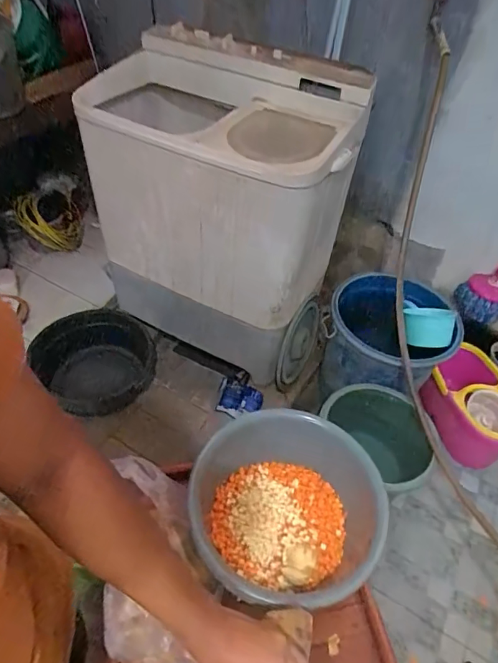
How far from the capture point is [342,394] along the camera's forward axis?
1439 millimetres

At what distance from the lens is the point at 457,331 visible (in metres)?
1.438

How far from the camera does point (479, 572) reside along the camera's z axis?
1.332m

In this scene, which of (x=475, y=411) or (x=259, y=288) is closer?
(x=259, y=288)

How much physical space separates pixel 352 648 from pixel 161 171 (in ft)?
3.361

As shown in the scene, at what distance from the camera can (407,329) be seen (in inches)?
59.45

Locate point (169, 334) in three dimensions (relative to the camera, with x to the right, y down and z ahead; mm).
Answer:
(-295, 10, 1656)

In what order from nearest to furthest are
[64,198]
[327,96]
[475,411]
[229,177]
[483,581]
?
1. [229,177]
2. [327,96]
3. [483,581]
4. [475,411]
5. [64,198]

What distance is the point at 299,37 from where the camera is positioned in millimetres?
1498

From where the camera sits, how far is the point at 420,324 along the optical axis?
58.96 inches

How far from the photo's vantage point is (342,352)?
1433mm

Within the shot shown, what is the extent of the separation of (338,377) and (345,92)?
80.8 centimetres

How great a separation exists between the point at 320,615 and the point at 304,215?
111.9 centimetres

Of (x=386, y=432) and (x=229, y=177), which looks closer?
(x=229, y=177)

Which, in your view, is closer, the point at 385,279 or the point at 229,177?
the point at 229,177

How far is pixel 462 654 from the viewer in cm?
118.9

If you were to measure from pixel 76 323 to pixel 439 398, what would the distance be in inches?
52.00

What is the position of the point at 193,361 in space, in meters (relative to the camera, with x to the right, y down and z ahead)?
(-0.203, 0.108, 1.636)

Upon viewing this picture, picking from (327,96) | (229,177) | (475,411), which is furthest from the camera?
(475,411)

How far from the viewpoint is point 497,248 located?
161.7 cm

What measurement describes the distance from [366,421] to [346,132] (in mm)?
831

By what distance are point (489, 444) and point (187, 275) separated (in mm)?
1115

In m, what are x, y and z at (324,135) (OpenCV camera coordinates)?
(0.186, -0.486, 1.114)
